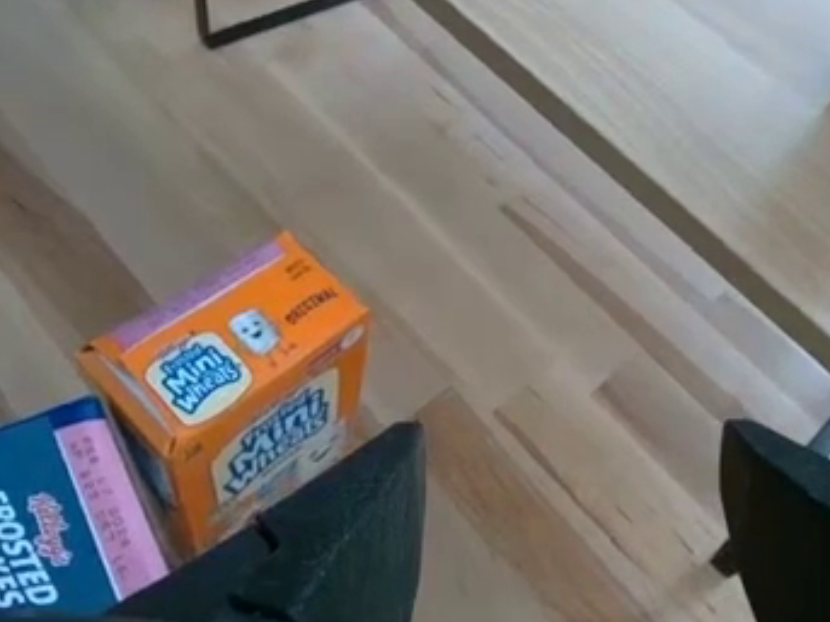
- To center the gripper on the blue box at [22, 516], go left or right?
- Left.
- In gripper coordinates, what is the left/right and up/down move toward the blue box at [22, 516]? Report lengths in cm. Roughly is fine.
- Left: 12 centimeters; down: 5 centimeters.
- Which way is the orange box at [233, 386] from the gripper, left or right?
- Left.
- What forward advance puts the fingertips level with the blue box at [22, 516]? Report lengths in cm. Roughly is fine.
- Approximately 6 centimeters.
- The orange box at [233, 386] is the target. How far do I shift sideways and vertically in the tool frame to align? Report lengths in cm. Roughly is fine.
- Left: 9 centimeters; down: 4 centimeters.
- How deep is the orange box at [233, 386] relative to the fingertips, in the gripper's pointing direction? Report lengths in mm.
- Approximately 98 millimeters.
